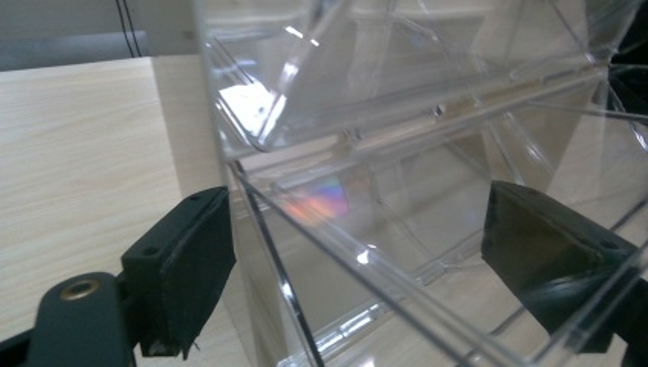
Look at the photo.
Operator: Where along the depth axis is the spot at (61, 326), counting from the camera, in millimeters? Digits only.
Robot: 51
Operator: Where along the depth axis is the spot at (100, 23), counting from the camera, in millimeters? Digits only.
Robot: 1294
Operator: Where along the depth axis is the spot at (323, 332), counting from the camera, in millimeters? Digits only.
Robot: 190
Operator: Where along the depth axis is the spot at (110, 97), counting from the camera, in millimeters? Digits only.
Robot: 314
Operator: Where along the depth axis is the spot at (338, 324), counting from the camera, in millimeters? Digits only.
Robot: 195
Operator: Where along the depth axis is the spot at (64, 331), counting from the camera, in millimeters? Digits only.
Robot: 51
